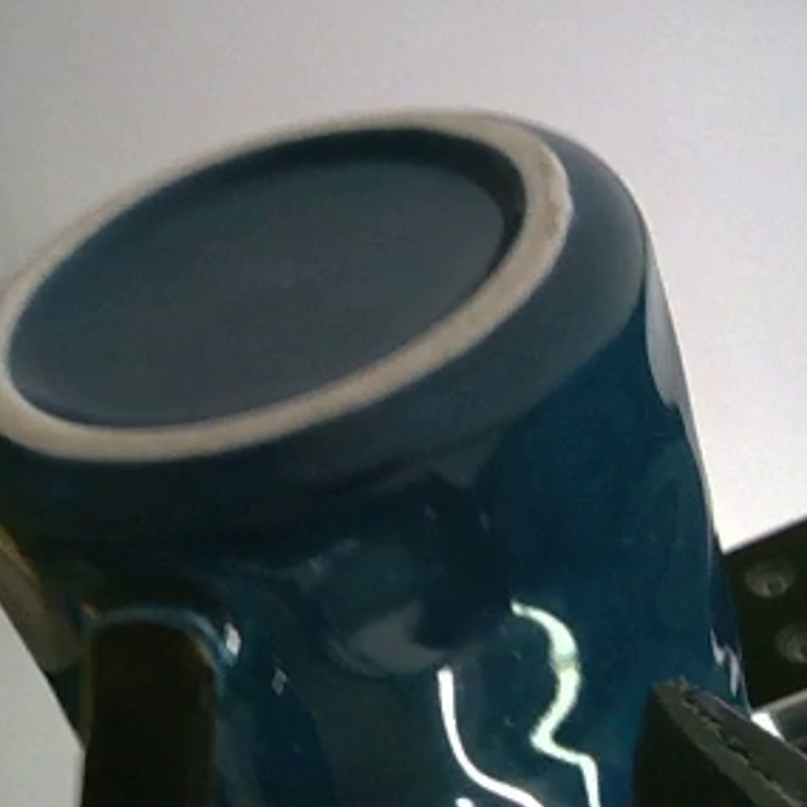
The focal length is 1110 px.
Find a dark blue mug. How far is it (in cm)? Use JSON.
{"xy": [324, 474], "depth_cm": 9.8}
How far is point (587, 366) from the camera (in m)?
0.105
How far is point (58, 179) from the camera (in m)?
0.716
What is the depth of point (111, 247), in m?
0.138
